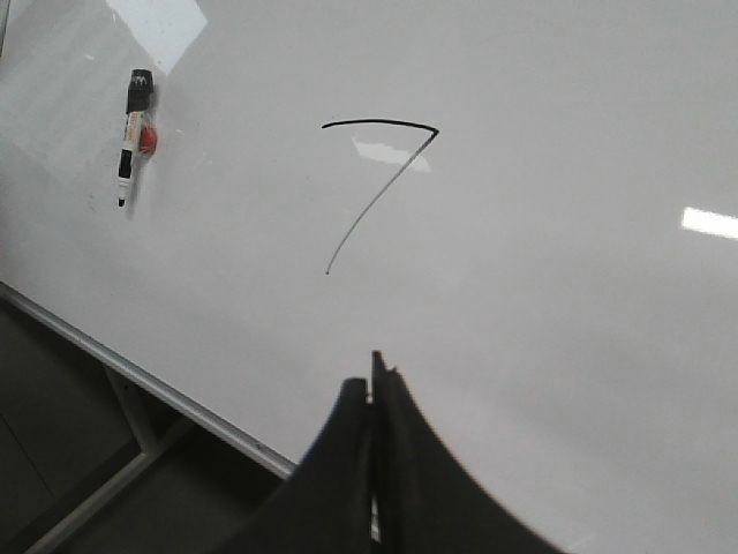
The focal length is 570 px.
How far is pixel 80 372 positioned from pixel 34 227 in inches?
17.35

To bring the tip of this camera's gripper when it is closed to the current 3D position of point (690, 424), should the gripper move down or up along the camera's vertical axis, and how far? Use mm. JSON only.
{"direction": "down", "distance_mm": 63}

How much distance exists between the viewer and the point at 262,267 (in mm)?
527

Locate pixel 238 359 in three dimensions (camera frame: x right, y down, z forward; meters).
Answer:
(-0.121, 0.091, 0.542)

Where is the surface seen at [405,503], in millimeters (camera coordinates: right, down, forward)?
(5, 30, 71)

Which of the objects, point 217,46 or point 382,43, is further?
point 217,46

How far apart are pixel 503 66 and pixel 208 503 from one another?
1105 mm

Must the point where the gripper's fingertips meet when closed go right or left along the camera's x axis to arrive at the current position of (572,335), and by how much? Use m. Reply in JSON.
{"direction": "right", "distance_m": 0.133}

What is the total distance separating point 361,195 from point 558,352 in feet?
0.647

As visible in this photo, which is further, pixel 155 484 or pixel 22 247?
pixel 155 484

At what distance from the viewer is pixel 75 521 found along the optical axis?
112.8 centimetres

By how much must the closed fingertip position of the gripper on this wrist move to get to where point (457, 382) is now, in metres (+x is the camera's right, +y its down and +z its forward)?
(0.065, 0.056, 0.304)

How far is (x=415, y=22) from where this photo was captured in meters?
0.445

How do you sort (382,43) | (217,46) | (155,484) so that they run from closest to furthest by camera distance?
(382,43) < (217,46) < (155,484)

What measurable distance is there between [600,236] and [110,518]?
120.1 centimetres

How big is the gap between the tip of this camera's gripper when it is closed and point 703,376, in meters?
0.294

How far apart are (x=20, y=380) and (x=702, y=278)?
40.72 inches

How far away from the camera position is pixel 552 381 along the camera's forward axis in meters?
0.382

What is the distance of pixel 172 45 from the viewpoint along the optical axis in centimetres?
58.6

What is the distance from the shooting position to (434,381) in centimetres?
43.1

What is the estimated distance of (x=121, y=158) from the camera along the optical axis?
1.933 feet

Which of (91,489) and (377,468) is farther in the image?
(91,489)

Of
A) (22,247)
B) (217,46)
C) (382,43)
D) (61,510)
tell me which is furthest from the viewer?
(61,510)

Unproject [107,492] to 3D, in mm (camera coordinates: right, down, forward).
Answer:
(-527, 467, 1172)

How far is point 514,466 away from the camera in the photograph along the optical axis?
39.7cm

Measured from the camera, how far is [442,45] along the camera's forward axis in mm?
433

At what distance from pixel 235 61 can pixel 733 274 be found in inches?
17.44
